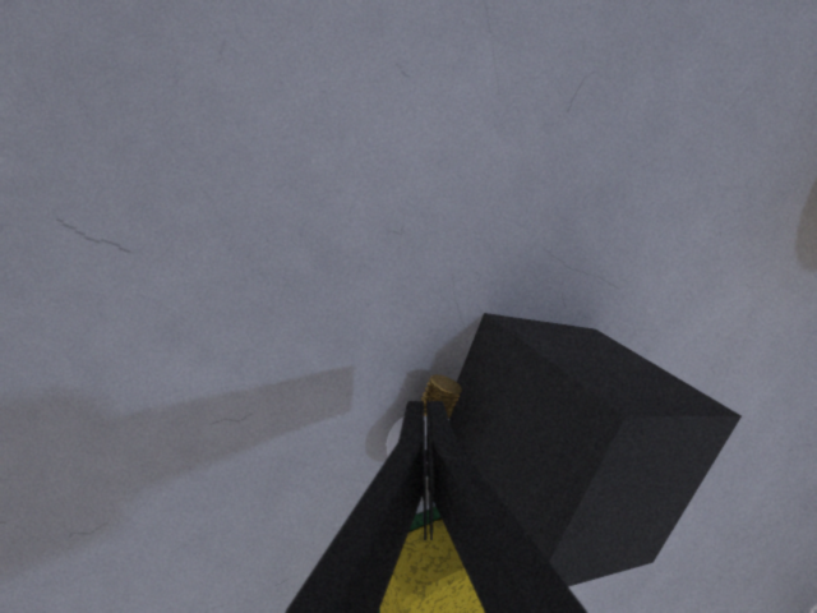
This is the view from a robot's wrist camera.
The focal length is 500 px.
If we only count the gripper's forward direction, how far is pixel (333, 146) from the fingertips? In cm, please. The along-axis distance from the fingertips to pixel (333, 146) works out to 1.4 centimetres.
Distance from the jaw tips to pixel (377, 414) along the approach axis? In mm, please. Counting only the direction the gripper points, pixel (377, 414) is ahead of the jaw tips by 34 millimetres.
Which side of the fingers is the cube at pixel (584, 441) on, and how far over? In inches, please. Lining my fingers up with the cube at pixel (584, 441) takes a sideways move of 1.7 inches to the right.
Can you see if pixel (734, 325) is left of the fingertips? no
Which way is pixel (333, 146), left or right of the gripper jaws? Pixel (333, 146) is positioned to the gripper's left.
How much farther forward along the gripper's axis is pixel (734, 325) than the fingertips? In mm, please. To be level with pixel (734, 325), the gripper must still advance 132 millimetres.
